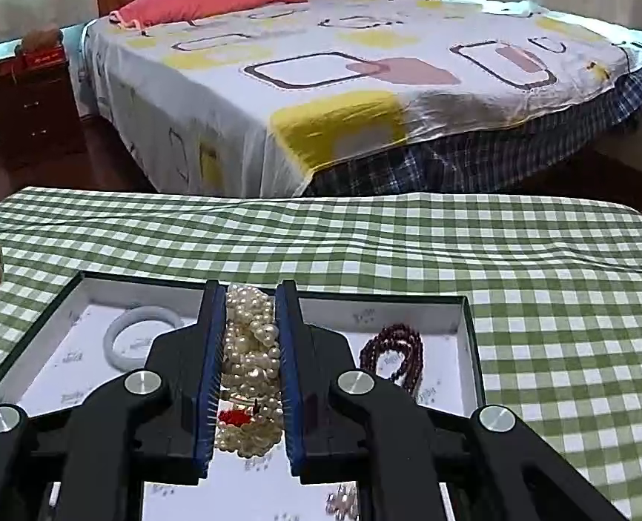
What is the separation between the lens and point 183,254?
459mm

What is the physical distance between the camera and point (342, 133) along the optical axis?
2.051ft

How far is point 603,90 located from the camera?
1.027 m

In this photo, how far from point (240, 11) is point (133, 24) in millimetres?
506

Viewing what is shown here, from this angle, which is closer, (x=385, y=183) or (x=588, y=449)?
(x=588, y=449)

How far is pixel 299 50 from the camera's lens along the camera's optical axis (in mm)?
929

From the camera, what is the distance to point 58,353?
1.100ft

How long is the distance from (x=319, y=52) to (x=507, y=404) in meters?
0.826

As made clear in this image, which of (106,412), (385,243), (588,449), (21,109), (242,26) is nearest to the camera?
(106,412)

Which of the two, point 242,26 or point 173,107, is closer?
point 173,107

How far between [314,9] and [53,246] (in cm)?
161.1

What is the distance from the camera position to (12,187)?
5.648 feet

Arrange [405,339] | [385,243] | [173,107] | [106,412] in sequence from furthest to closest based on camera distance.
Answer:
[173,107] > [385,243] > [405,339] > [106,412]

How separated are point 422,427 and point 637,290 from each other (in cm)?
41.6

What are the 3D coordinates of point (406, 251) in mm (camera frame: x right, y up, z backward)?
(83, 7, -441)

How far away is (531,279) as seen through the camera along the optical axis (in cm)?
38.8

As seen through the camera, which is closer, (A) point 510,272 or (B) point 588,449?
(B) point 588,449

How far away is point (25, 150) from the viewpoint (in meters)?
1.841

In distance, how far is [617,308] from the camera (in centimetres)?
35.5

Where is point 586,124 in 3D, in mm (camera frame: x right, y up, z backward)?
(727, 324, -1041)

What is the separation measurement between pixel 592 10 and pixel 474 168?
3.346 ft

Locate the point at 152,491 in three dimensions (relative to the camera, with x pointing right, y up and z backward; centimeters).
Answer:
(-9.7, -15.0, -24.7)

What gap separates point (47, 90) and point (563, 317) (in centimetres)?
220.2
